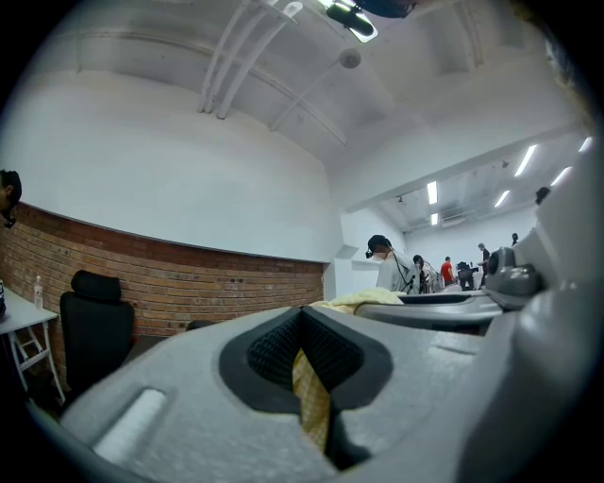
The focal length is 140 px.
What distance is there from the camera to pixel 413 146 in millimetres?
1226

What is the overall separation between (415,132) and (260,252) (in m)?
2.230

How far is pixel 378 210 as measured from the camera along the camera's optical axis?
3800 millimetres

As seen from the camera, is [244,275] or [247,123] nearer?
[244,275]

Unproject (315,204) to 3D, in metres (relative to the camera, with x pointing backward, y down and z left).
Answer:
(-1.857, -0.478, -0.181)

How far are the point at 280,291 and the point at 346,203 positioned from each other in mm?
1411

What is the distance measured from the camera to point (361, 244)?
254.9cm

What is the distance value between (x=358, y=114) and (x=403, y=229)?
18.261 feet

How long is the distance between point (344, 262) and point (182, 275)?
1.803 m

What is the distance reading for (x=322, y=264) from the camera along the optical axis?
1.876 metres

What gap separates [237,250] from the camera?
3.539 ft

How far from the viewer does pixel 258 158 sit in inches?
54.10

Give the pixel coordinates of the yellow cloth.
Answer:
(309, 397)

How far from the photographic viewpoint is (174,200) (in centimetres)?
80.4

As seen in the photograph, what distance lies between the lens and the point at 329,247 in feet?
6.027

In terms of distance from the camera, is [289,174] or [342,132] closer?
[289,174]

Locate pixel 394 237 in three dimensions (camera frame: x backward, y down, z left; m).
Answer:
(-4.567, -0.097, -3.319)

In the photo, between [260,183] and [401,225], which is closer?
[260,183]
